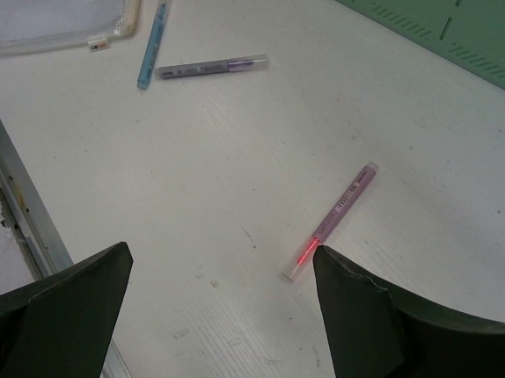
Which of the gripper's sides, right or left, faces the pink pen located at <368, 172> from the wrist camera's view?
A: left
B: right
B
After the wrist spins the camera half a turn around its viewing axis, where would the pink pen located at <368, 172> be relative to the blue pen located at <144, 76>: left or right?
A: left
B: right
A
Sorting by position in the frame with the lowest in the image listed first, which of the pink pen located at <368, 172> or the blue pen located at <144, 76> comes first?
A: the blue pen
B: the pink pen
B
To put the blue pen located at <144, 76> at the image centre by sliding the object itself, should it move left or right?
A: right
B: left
A
